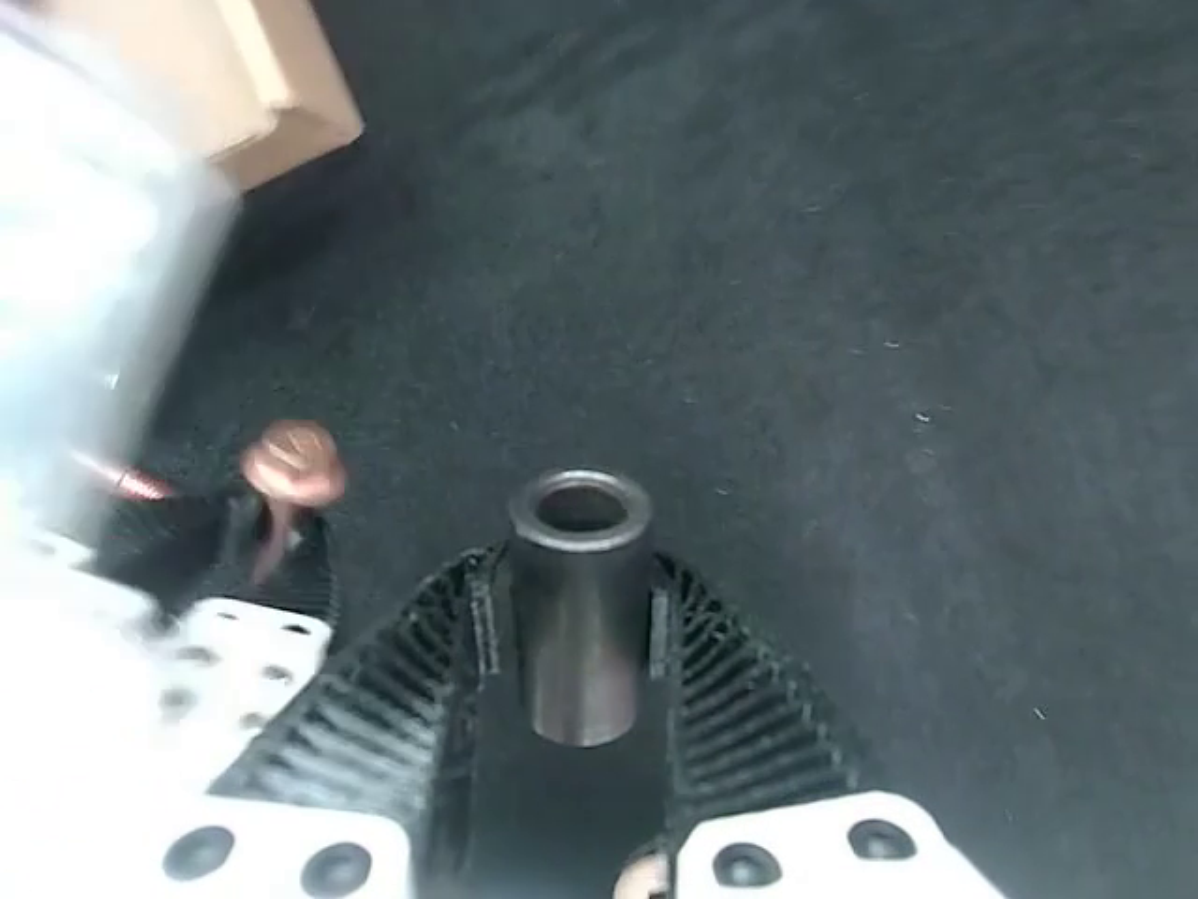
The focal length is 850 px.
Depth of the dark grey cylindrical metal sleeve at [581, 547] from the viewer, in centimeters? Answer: Depth: 10.8 centimeters.
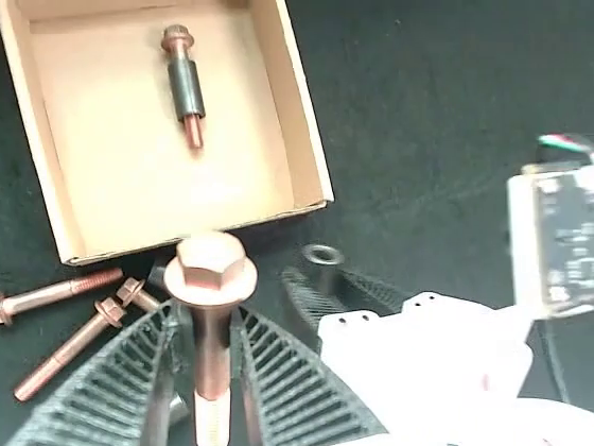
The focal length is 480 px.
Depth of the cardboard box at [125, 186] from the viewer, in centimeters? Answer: Depth: 27.5 centimeters.
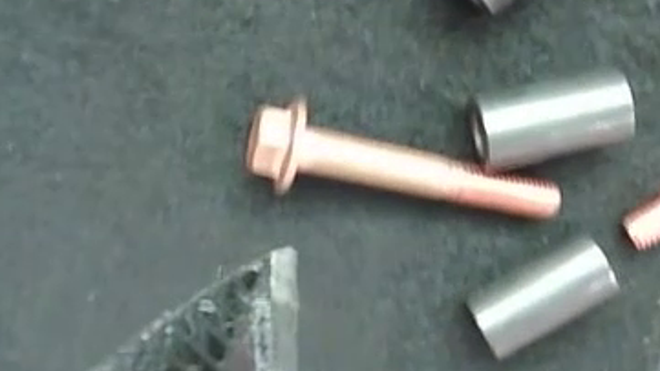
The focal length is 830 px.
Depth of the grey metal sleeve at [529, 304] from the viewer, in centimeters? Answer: Depth: 18.8 centimeters.
